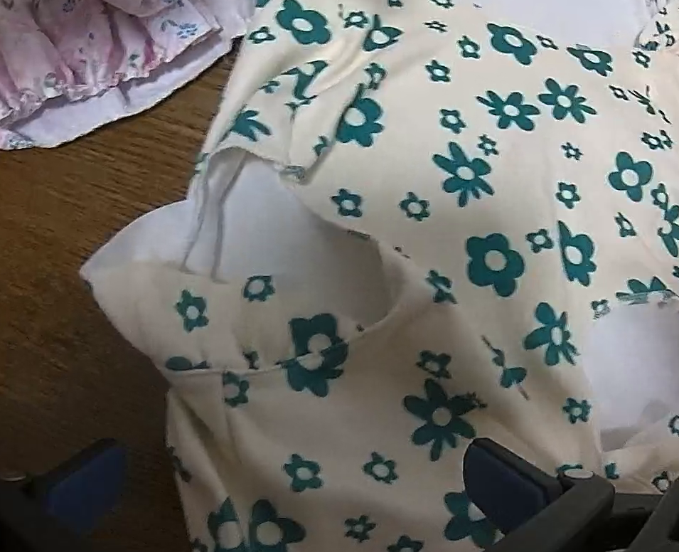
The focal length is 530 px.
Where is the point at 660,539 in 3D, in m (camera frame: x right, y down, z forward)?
(0.049, 0.038, 0.062)

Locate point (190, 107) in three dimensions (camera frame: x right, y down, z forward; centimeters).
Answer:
(-7.0, -8.2, 24.1)

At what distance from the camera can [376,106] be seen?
25.3cm

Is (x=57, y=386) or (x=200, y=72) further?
(x=200, y=72)

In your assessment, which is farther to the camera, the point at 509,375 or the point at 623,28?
the point at 623,28

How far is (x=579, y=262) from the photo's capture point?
24.6cm

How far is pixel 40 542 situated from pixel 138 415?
14.0 cm

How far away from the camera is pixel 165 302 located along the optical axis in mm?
184

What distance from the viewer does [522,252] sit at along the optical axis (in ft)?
0.780

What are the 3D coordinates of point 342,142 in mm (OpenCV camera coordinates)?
(2, -62, 243)

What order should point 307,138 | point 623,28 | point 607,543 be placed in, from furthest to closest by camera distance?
point 623,28
point 307,138
point 607,543

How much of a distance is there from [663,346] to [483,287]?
113 millimetres

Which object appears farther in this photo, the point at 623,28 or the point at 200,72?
the point at 623,28

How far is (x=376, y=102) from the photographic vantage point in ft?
0.832

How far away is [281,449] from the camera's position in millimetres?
187

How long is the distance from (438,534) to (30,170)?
24.1cm

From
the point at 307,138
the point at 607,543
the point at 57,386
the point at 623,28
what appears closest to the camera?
the point at 607,543

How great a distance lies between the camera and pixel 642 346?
0.792 ft

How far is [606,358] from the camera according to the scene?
0.770 ft

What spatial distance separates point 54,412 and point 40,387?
1.2cm

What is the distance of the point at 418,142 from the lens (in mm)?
251

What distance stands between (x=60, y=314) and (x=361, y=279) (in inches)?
5.04

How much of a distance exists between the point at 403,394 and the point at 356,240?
68 millimetres
